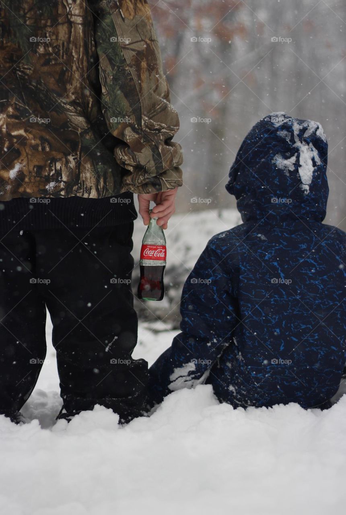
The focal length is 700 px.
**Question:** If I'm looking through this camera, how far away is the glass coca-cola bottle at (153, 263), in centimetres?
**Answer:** around 150.5 centimetres

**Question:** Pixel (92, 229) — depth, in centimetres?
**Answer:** around 135.0 centimetres

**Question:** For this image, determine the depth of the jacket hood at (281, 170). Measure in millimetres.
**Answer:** around 1401 millimetres

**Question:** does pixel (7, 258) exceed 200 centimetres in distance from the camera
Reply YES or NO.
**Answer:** NO

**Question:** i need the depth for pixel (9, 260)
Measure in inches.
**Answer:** around 52.7 inches

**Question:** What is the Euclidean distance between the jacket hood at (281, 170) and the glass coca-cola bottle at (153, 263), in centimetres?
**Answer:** around 33.8 centimetres

